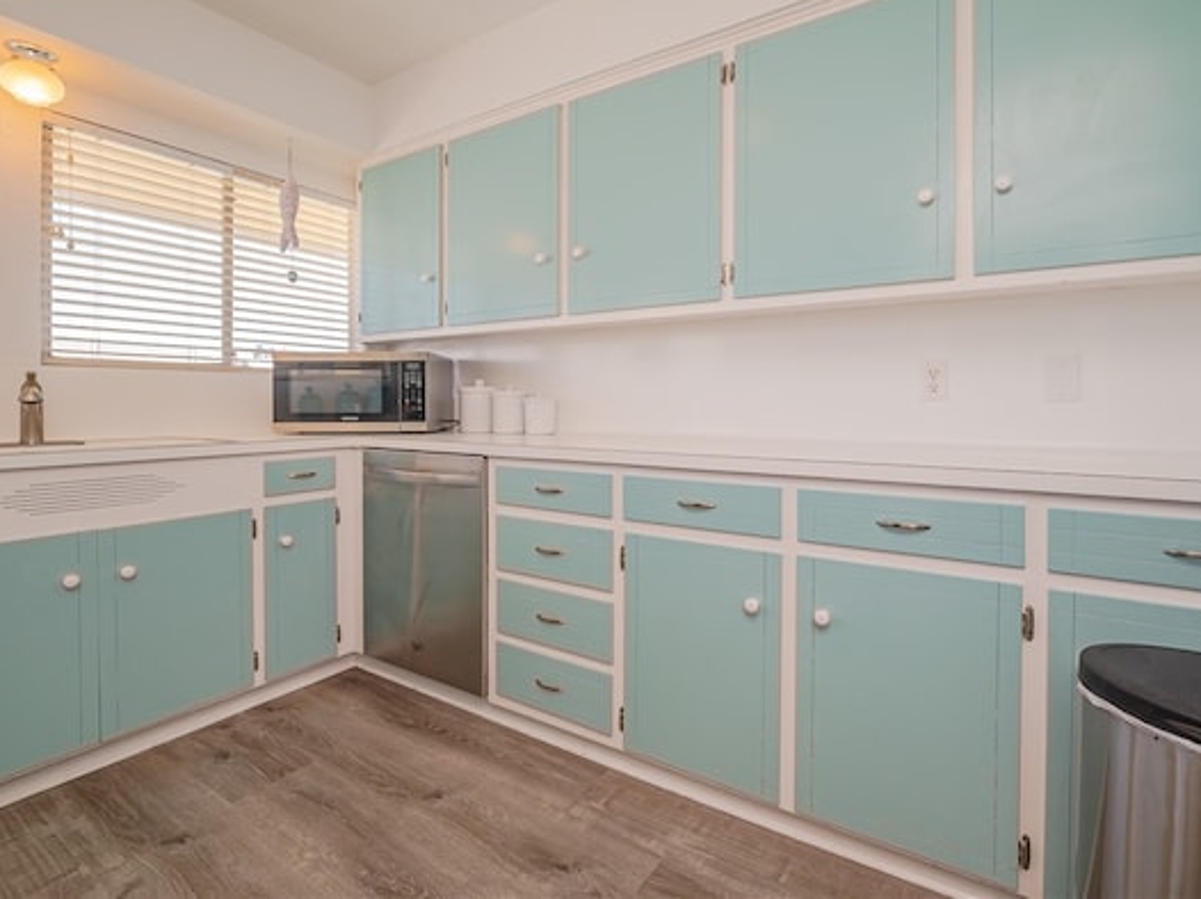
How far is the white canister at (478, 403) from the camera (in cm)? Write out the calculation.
Opposite edges: (477, 379), (476, 433)
Actual span ≈ 23.5 cm
Apparent span = √((477 - 476)² + (433 - 379)²) = 54 px
Focal length ≈ 620 px
Distance = focal length × actual span / apparent span = 620 × 23.5 / 54 = 269.8 cm
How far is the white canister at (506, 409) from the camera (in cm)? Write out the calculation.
Opposite edges: (508, 389), (508, 435)
Actual span ≈ 19.5 cm
Apparent span = 435 - 389 = 46 px
Distance = focal length × actual span / apparent span = 620 × 19.5 / 46 = 262.8 cm
